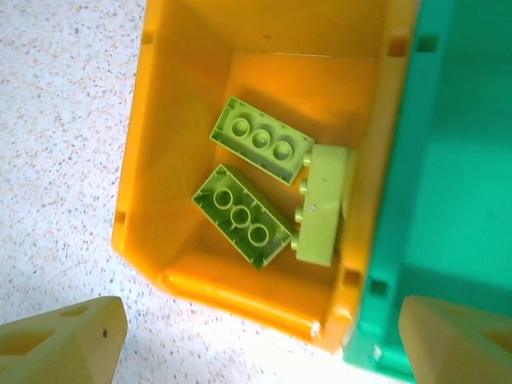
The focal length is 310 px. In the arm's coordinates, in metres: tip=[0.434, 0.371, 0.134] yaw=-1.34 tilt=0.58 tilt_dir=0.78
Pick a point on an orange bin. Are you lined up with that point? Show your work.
Orange bin: pixel (161, 161)
Spot straight below the gripper: (308, 263)
Gap right in the image ≈ -0.072 m
Gap up in the image ≈ 0.055 m
Image right, in the arm's axes = (cos(yaw), sin(yaw)) = (cos(-1.34), sin(-1.34)) = (0.229, -0.973)
Image up, in the arm's axes = (-sin(yaw), cos(yaw)) = (0.973, 0.229)
Move = gap right × image right + gap up × image up = -0.072 × (0.229, -0.973) + 0.055 × (0.973, 0.229) = (0.037, 0.083) m
New position = tip + move = (0.434, 0.371) + (0.037, 0.083) = (0.471, 0.454) m
Length of the move = √(0.037² + 0.083²) = 0.091 m
Lined up (within 0.02 m)? 0.091 ≥ 0.02, so no
